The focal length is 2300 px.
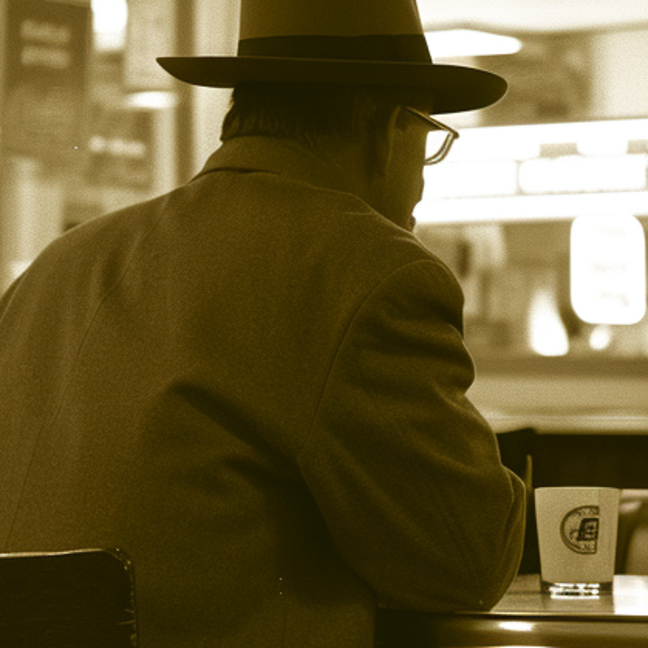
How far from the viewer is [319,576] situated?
2.27m

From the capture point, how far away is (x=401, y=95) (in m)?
2.54

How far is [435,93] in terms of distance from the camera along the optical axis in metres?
2.58

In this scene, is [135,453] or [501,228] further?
[501,228]

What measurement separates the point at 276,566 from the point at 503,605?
27cm

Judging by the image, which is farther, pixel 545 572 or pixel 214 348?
pixel 545 572

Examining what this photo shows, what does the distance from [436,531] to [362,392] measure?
152 mm

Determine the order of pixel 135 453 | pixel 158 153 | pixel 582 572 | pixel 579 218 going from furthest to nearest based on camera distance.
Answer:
pixel 579 218
pixel 158 153
pixel 582 572
pixel 135 453

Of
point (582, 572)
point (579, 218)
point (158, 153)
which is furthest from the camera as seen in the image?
point (579, 218)

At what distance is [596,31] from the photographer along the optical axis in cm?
1136

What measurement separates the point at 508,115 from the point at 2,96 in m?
4.77

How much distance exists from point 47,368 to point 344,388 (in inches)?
12.2

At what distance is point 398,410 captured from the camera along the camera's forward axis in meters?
2.22

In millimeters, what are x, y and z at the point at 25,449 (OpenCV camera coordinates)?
(-293, 123, 2287)

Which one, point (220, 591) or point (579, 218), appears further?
point (579, 218)

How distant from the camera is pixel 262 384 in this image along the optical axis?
2.21 metres

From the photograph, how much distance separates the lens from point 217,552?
7.25ft

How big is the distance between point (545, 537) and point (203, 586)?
0.58 metres

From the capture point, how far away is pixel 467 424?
2244 millimetres

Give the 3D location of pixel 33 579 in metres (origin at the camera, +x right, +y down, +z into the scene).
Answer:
(-0.25, 0.22, 2.03)

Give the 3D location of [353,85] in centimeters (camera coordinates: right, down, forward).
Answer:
(3, -26, 250)

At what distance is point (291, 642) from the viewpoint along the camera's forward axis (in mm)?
2243

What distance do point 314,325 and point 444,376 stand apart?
0.14 meters
